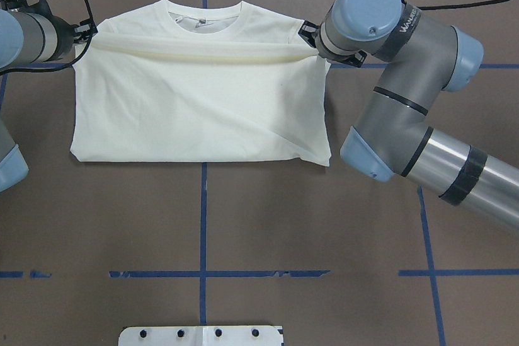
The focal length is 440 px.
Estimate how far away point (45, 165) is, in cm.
82.1
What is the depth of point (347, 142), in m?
0.601
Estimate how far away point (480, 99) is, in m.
0.884
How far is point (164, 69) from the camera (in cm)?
87.8
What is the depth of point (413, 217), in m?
0.794
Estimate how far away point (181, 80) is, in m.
0.876
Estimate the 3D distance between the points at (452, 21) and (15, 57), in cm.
86.0
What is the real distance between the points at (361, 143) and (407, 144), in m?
0.055
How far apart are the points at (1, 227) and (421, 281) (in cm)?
74.1
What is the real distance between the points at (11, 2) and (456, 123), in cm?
82.4
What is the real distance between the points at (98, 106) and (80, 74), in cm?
8.4
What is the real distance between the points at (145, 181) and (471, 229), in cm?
59.6
